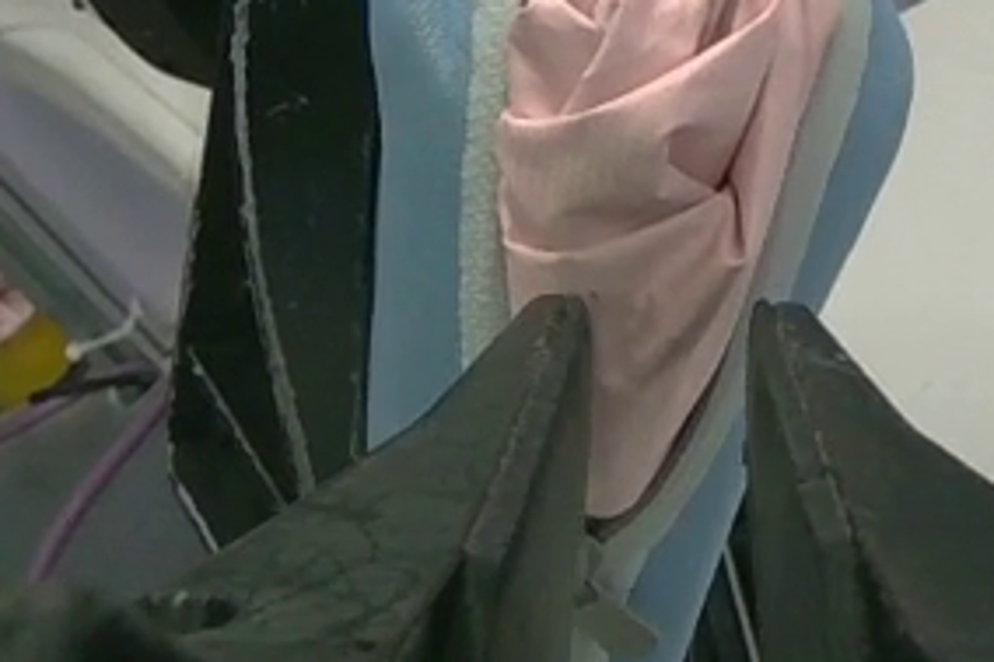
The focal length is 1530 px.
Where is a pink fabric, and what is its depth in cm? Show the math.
Pixel: (680, 8)
Edge pixels: (501, 119), (789, 156)
Size in pixels = sqrt((789 - 501)^2 + (156 - 119)^2) = 290 px
True size: about 2.9 cm
Depth = focal length * true size / size in pixels = 1530 * 2.9 / 290 = 15.3 cm
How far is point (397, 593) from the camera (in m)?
0.076
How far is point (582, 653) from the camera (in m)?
0.184
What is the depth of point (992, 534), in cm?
8.7
